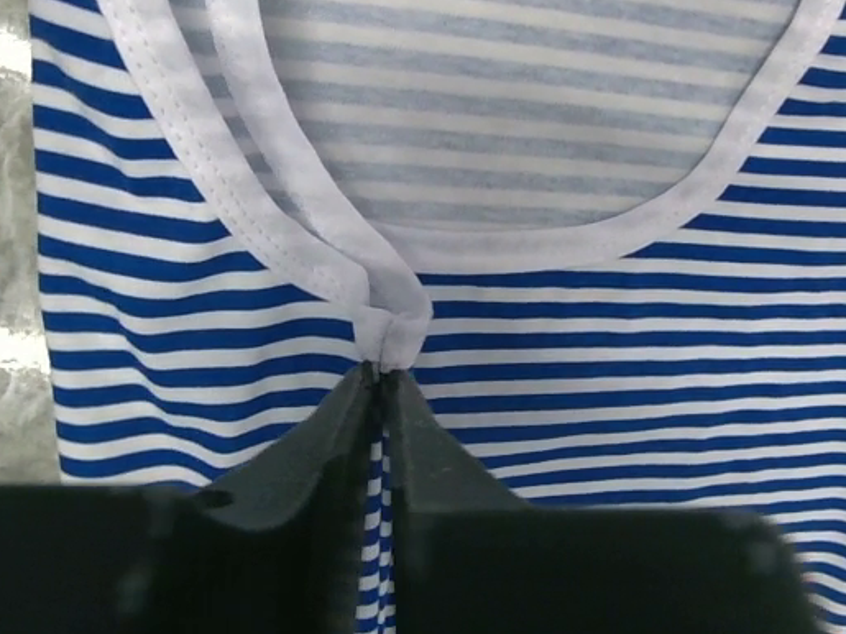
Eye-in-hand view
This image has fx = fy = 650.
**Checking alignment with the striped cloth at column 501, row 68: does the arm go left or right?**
Right, as far as I can tell.

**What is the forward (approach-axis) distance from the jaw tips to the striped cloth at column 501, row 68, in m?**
Close to 0.077 m.

